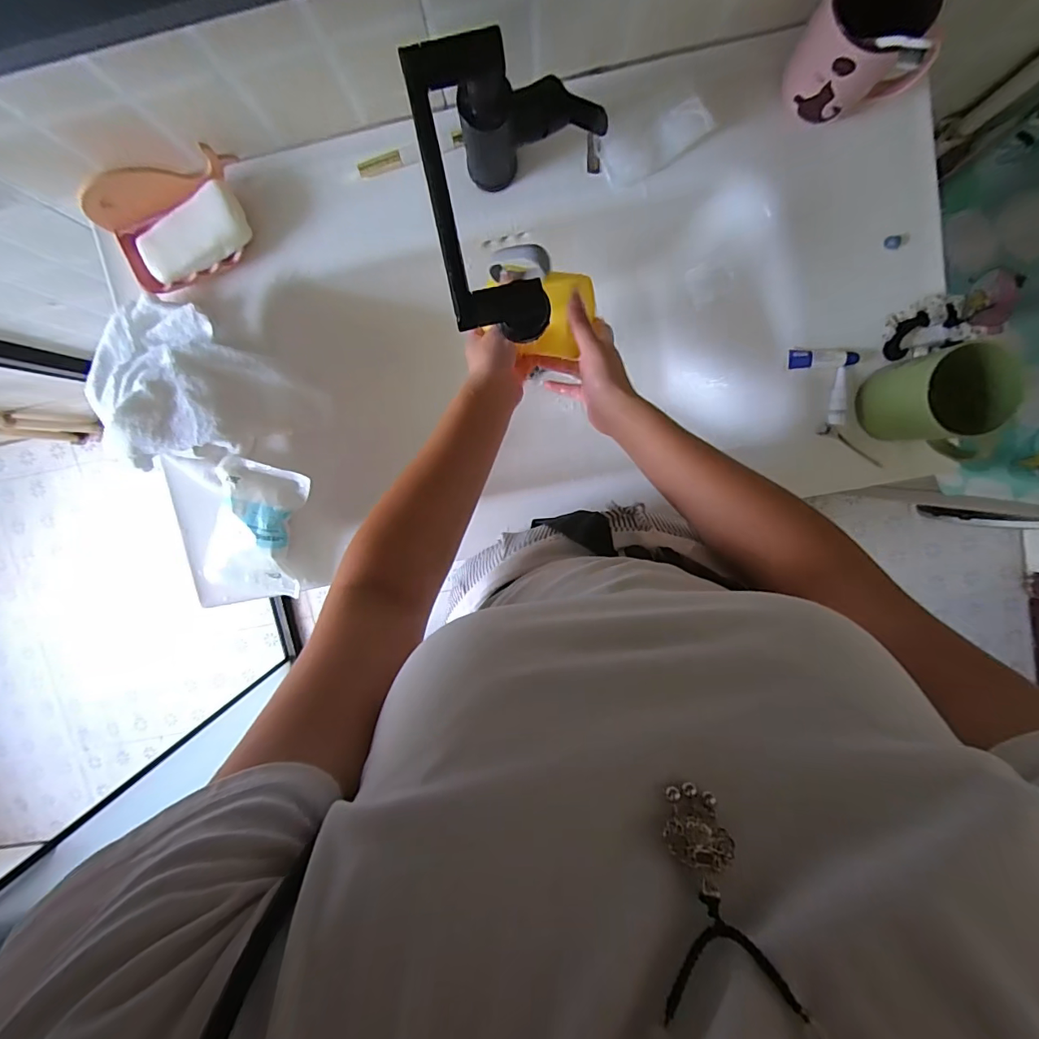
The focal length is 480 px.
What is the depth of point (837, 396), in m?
0.518
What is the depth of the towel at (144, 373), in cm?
51.3
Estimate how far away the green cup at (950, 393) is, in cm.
47.6
